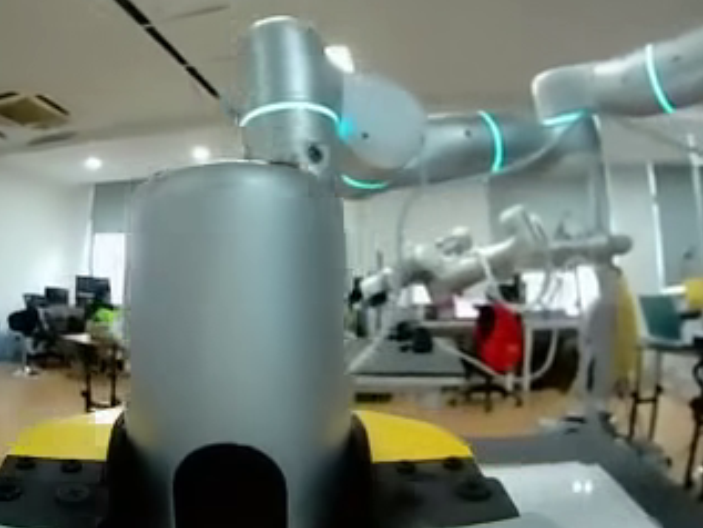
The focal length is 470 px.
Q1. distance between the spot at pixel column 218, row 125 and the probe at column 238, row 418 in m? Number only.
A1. 4.45

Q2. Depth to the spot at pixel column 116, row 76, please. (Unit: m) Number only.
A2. 3.02

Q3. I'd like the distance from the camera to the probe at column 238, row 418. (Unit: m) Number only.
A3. 0.08

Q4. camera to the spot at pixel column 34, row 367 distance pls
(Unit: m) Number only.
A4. 4.17

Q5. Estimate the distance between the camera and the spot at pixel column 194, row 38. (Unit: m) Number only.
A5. 2.69

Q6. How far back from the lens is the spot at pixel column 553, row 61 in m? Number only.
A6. 3.06

